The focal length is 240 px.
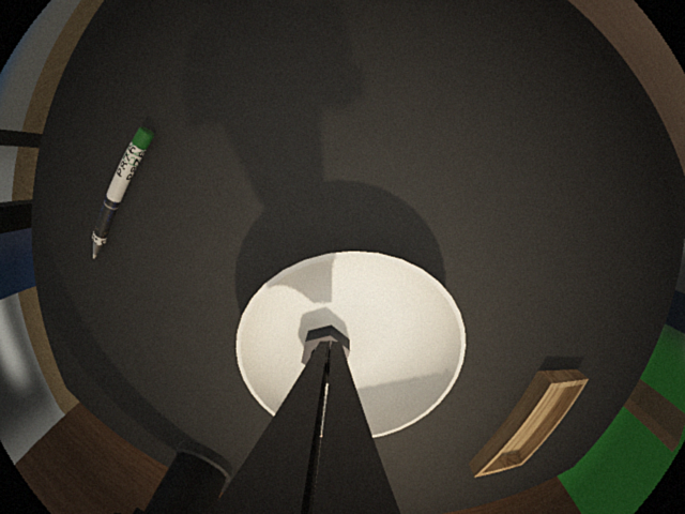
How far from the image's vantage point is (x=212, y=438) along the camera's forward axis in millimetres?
213

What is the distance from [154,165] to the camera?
15.4 centimetres

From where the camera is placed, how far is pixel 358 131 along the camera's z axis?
151 mm

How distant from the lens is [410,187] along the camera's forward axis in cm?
15.9

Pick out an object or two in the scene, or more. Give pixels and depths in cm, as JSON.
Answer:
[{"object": "tray", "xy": [536, 424], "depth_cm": 21.2}, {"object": "bowl", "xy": [379, 328], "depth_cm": 17.4}, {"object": "marker", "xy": [120, 186], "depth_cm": 14.4}, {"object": "nut", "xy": [323, 335], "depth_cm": 15.9}]

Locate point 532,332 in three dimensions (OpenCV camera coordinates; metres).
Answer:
(0.191, 0.076, 0.182)

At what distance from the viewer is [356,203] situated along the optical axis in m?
0.161

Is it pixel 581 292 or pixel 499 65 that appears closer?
pixel 499 65

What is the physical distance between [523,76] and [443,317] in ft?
0.766

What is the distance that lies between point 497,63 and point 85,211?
45.0 centimetres

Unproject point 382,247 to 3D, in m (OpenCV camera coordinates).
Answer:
(0.028, -0.006, 0.167)

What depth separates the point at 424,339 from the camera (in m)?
0.166

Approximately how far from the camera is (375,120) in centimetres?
15.0

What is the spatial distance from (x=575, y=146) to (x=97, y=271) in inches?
20.92

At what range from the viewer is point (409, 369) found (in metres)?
0.173

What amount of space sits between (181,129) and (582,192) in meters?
0.383
